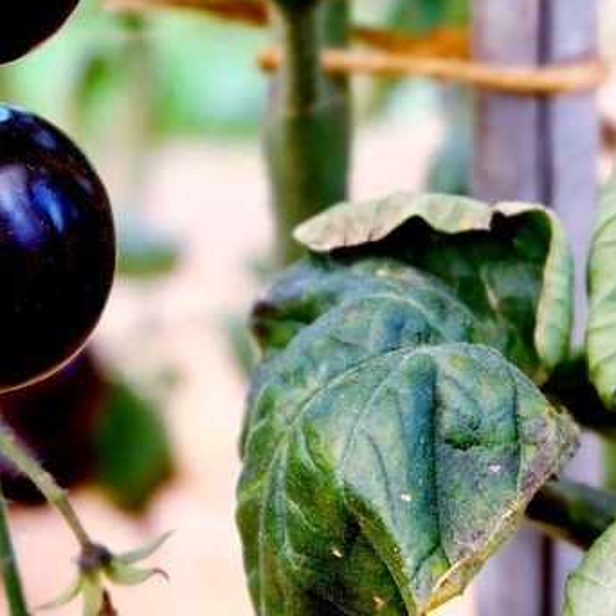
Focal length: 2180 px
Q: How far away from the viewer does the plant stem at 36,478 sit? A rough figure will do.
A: ~0.32 m
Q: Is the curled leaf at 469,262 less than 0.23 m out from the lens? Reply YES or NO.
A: NO
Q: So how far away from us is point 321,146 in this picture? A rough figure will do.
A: ~0.40 m
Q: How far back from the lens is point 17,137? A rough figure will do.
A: ~0.29 m
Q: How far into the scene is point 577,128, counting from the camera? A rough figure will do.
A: ~0.40 m
